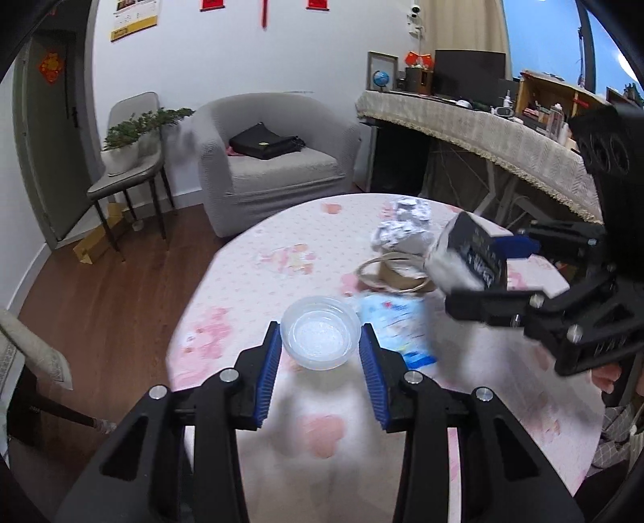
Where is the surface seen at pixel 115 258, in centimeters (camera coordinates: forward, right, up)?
(104.2, -115.5, 4.5)

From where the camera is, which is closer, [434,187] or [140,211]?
[140,211]

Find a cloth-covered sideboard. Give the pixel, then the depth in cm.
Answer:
(503, 141), 62.5 cm

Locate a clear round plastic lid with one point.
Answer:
[320,336]

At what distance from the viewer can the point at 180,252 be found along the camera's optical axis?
1.08m

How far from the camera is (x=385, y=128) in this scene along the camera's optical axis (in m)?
1.30

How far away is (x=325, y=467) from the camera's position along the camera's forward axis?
0.11 meters

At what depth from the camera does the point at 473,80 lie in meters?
0.92

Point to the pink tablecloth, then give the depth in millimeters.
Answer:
[258, 282], 228 millimeters

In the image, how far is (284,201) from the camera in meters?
1.01

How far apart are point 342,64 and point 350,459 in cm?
177.8

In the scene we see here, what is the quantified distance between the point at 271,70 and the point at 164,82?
0.64m

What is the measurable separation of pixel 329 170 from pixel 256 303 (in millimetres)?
951

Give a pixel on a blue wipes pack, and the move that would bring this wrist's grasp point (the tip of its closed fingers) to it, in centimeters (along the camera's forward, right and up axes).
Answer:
[397,326], offset (3.7, 5.5, -0.8)

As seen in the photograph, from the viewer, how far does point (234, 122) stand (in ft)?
3.64

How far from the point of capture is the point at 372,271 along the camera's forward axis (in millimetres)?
244

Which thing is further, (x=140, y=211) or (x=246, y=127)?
(x=140, y=211)

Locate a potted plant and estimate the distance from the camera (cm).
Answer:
(129,137), 74.2 cm

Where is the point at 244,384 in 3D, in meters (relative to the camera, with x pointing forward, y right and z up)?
(0.075, -0.026, -0.040)

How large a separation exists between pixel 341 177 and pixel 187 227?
88.9 centimetres

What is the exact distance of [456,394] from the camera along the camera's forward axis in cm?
6.8

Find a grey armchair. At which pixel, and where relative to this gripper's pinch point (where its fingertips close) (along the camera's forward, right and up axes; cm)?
[278, 169], offset (80.2, -16.7, 42.4)
